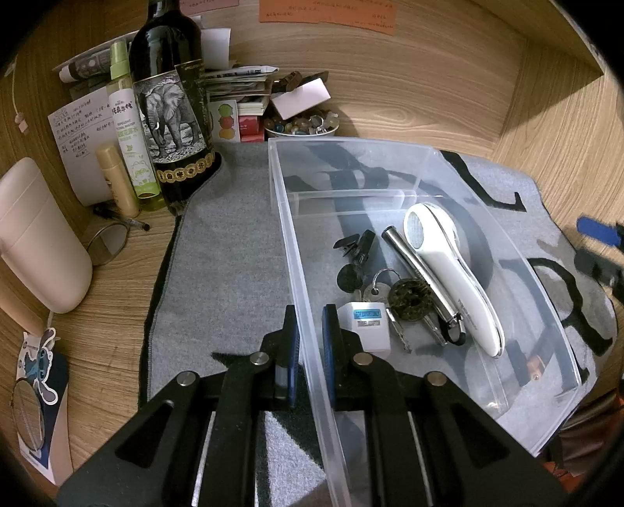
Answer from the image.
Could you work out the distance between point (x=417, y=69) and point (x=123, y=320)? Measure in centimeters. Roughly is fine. Between point (x=417, y=69) and point (x=123, y=320), the distance is 53 centimetres.
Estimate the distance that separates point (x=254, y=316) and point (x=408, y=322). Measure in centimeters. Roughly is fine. The distance separating point (x=254, y=316) and point (x=408, y=322) is roughly 12 centimetres.
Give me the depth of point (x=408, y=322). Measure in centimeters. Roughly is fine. Seen from the camera, point (x=408, y=322) lies at a depth of 17 centimetres.
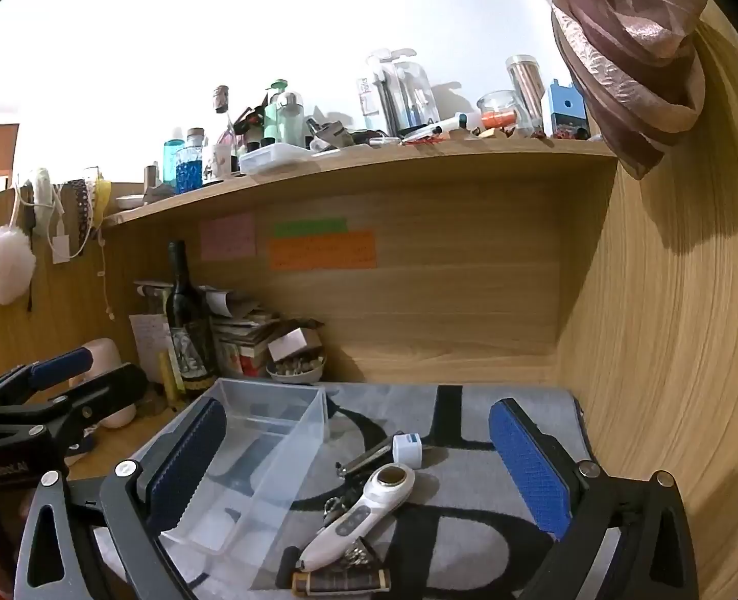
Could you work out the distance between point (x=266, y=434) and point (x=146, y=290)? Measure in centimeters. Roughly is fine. Between point (x=266, y=434) and point (x=146, y=290), the distance is 37 centimetres.
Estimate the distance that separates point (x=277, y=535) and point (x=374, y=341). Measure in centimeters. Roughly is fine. The distance separating point (x=277, y=535) and point (x=374, y=341) is roughly 39 centimetres.
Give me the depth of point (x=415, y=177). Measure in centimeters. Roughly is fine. Seen from the camera, point (x=415, y=177) lies at a depth of 40 centimetres.
